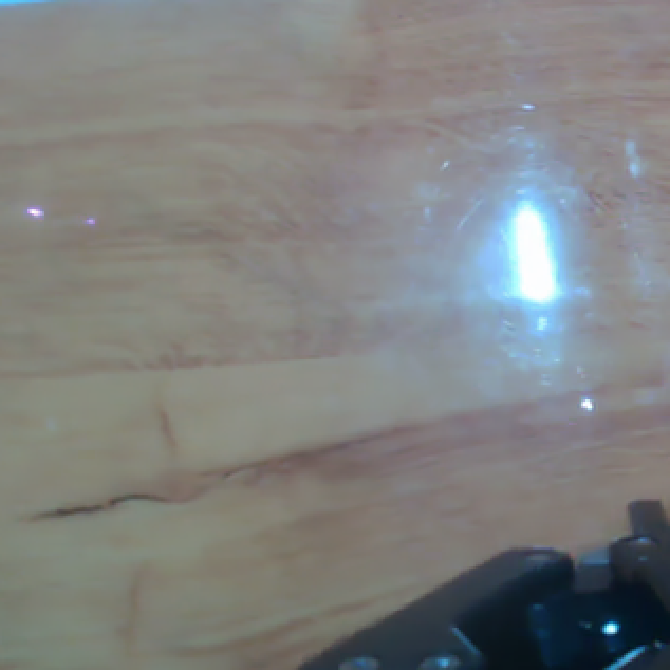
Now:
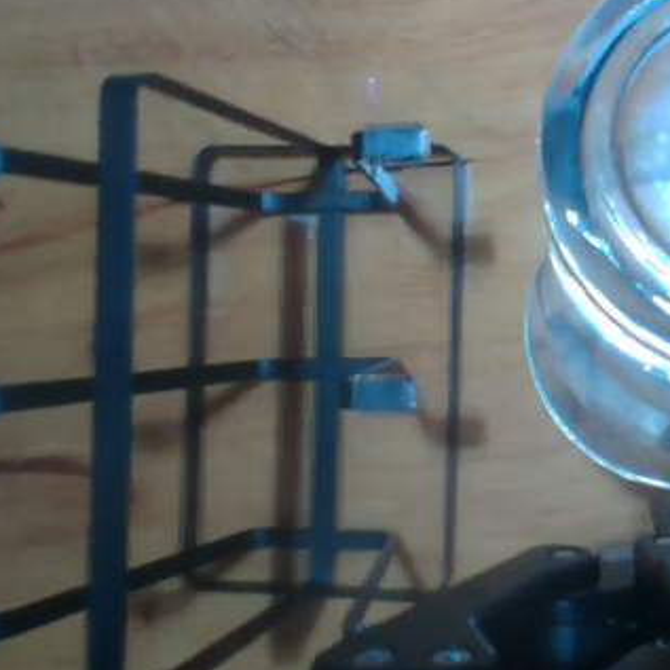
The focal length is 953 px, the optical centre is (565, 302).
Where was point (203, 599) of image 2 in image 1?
out of view
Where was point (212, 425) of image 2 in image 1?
out of view
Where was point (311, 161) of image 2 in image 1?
out of view
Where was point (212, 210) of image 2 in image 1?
out of view
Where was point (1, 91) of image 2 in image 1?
out of view
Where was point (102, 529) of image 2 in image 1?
out of view
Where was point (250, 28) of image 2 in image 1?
out of view
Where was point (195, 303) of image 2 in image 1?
out of view
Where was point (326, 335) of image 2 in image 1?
out of view
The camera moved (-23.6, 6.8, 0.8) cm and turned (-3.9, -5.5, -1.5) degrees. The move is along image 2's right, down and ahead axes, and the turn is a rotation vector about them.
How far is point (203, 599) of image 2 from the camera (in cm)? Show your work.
Match in image 1: out of view, so can't triangulate
Depth: about 44.6 cm
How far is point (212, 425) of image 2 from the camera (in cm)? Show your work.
Match in image 1: out of view, so can't triangulate
Depth: about 44.8 cm
